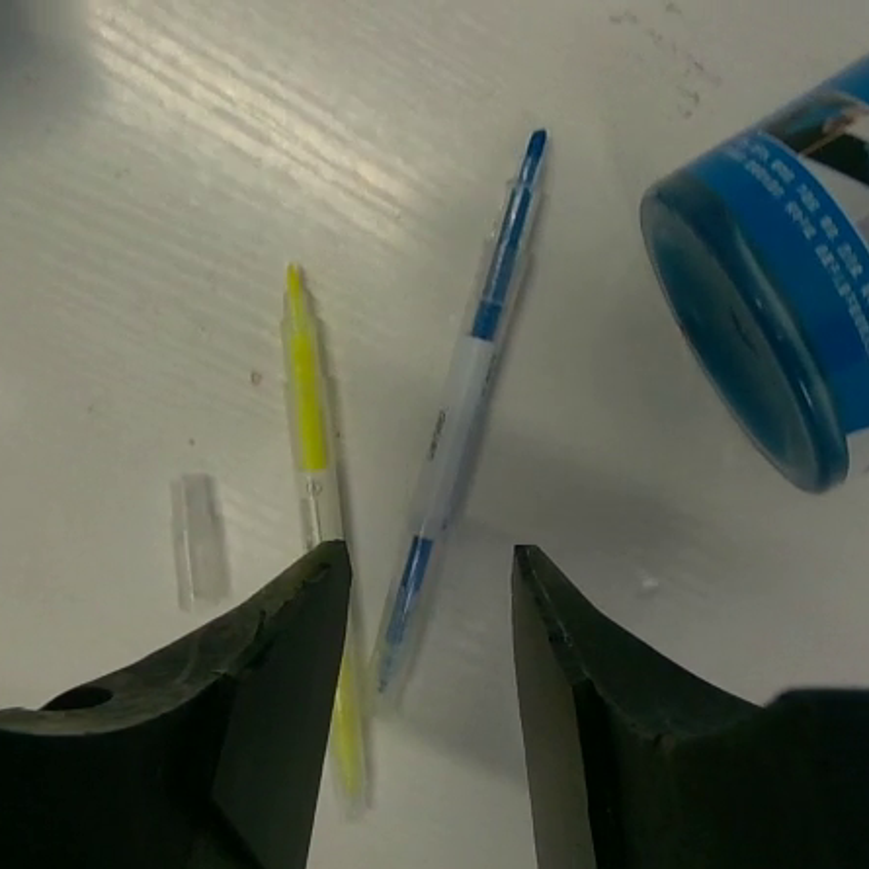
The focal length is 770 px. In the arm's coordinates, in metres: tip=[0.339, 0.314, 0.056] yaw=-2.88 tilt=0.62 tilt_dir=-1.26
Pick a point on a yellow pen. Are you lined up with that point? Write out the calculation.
Yellow pen: at (303, 342)
Where the gripper would land if lowered vertically: (438, 503)
Gap right in the picture ≈ -0.030 m
Gap up in the picture ≈ 0.039 m
Picture right, in the arm's axes = (cos(yaw), sin(yaw)) = (cos(-2.88), sin(-2.88)) = (-0.966, -0.259)
Picture up, in the arm's axes = (-sin(yaw), cos(yaw)) = (0.259, -0.966)
Move = gap right * picture right + gap up * picture up = -0.030 * (-0.966, -0.259) + 0.039 * (0.259, -0.966) = (0.039, -0.030) m
New position = tip + move = (0.339, 0.314) + (0.039, -0.030) = (0.378, 0.284) m
Distance to move = sqrt(0.039^2 + (-0.030)^2) = 0.049 m
Lined up (within 0.02 m)? 0.049 >= 0.02, so no
